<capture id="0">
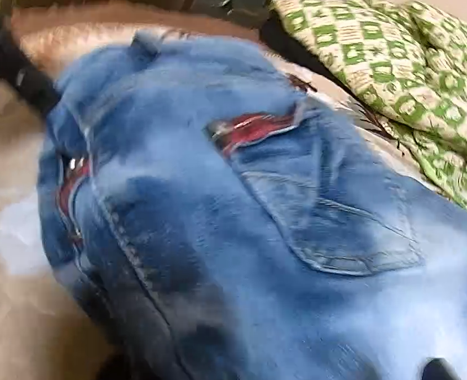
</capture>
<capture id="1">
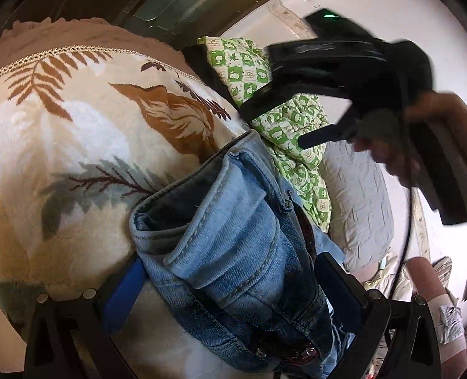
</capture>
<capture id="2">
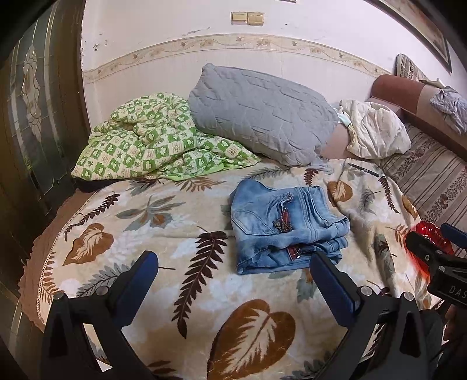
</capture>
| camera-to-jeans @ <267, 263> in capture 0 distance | 12 cm |
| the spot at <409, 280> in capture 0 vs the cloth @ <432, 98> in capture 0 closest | The spot at <409, 280> in capture 0 |
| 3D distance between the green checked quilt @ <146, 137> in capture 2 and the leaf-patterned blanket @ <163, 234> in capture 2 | 37 cm |
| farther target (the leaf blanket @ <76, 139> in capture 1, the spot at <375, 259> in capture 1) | The spot at <375, 259> in capture 1 |
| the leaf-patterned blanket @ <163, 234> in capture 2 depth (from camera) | 36 cm |
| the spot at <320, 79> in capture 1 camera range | 10 cm |
